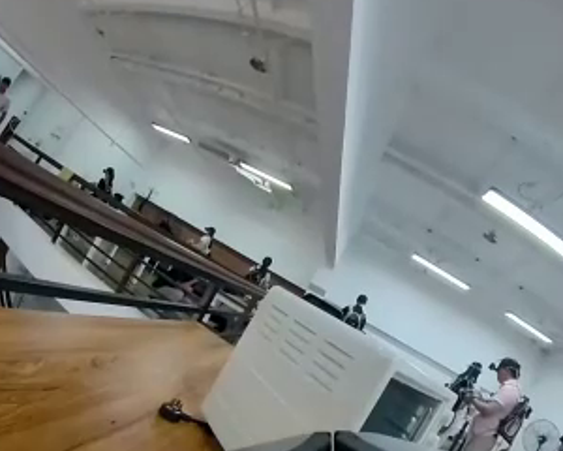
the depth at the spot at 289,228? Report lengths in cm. 555.8 cm from the camera.
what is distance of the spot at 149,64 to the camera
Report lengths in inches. The spot at 149,64 sits about 191.9 in away.
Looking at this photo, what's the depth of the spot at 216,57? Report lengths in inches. 161.4 in, roughly.
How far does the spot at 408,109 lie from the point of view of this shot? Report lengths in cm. Around 313.5 cm.
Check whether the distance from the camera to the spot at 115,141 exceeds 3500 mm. yes
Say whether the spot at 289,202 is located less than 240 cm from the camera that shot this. no
